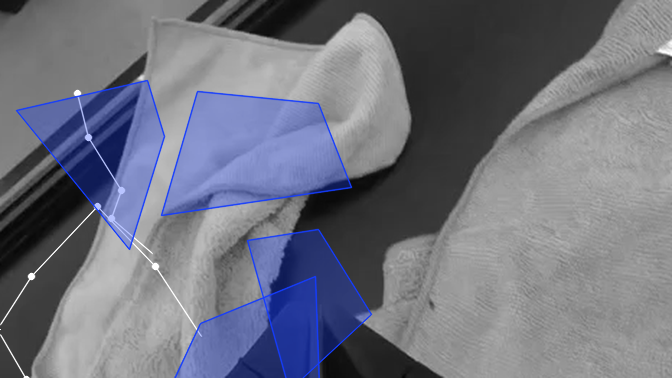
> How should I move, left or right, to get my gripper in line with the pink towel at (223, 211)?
left
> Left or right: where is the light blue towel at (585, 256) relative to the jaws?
right
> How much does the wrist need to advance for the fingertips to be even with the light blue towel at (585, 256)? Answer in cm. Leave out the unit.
12.0
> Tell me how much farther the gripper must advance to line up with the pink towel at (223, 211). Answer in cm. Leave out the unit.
15.9
